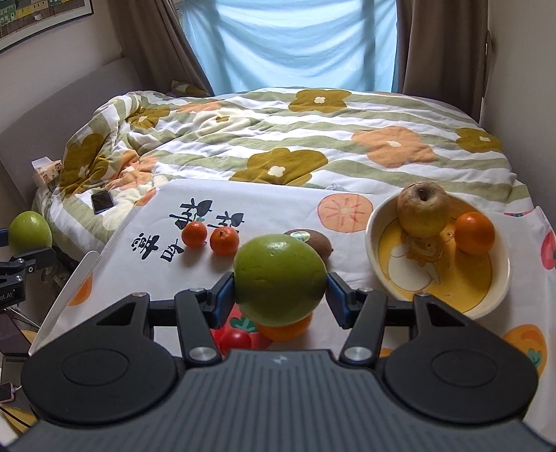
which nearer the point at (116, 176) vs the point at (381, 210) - the point at (381, 210)
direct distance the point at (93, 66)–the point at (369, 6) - 165.2 cm
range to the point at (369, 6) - 101.6 cm
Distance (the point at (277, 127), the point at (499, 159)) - 86.1 cm
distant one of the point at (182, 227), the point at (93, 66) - the point at (93, 66)
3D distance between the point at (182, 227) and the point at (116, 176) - 74.8 cm
